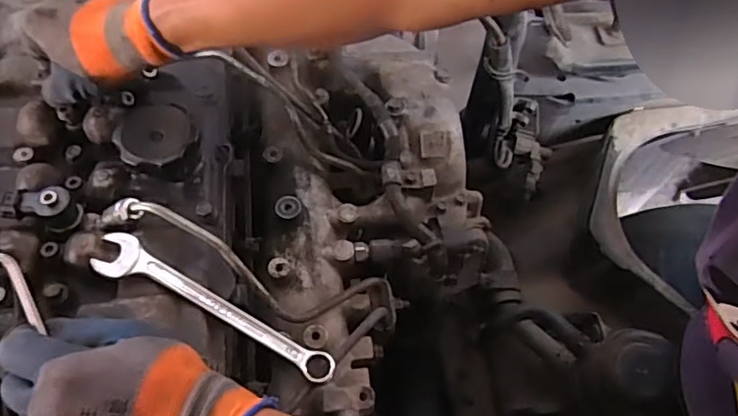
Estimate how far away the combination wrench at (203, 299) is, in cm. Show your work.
Edge pixels: (94, 258), (331, 378)
Actual span across the line of sight ~ 20.1 cm
Span in pixels = sqrt((331 - 94)**2 + (378 - 258)**2) = 266 px
Focal length ~ 580 px
Depth = focal length * actual span / span in pixels = 580 * 20.1 / 266 = 43.8 cm
